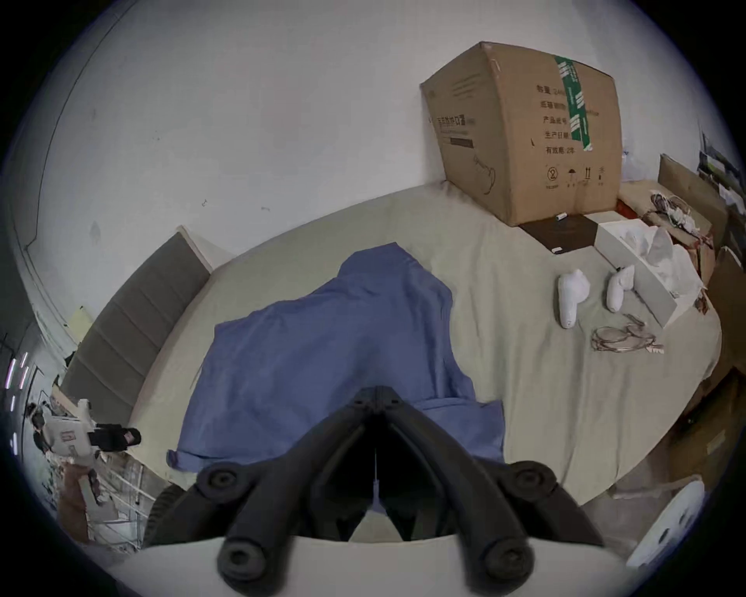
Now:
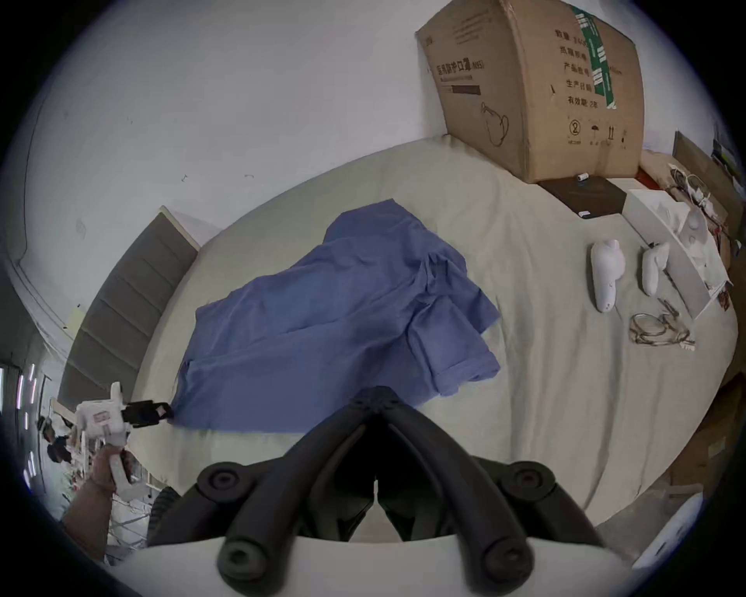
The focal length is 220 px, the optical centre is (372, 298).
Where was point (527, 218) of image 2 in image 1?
[506, 257]
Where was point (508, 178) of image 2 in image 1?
[493, 223]
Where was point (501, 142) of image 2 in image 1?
[489, 191]
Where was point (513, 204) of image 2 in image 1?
[495, 246]
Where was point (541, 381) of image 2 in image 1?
[510, 381]
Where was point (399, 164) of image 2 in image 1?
[402, 209]
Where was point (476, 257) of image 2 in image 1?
[461, 290]
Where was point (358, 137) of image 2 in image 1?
[366, 181]
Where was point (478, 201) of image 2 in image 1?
[466, 244]
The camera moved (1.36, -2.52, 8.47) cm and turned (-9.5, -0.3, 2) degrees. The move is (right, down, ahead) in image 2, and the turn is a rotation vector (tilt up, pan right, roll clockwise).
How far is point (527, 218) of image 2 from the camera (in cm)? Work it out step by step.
In image 1: (506, 257)
Lens distortion: too large to triangulate
Depth ≈ 32.1 cm
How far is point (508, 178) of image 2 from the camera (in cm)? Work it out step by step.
In image 1: (493, 223)
Lens distortion: too large to triangulate
Depth ≈ 41.2 cm
